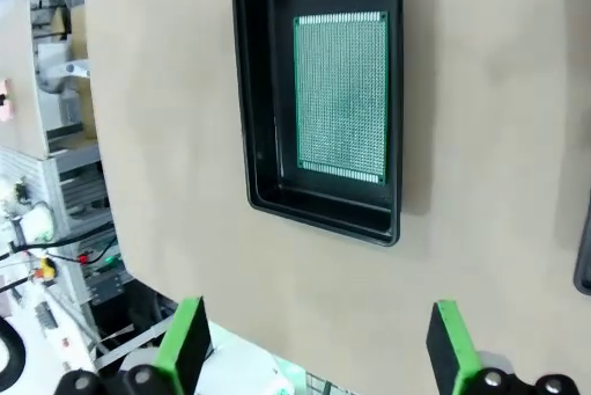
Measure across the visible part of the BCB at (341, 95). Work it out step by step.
True size ≈ 11.9 cm
Edge pixels: (341, 13), (341, 176)
Size in the image = 176 - 13 = 163 px
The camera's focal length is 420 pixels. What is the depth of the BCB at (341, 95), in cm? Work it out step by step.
Distance from the camera = focal length · true size / size in the image = 420 · 11.9 / 163 = 30.7 cm
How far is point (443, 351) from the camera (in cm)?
11.3
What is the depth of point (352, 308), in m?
0.344
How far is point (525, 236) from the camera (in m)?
0.239
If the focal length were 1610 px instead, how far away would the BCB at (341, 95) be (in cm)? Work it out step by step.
Distance from the camera = focal length · true size / size in the image = 1610 · 11.9 / 163 = 117.5 cm
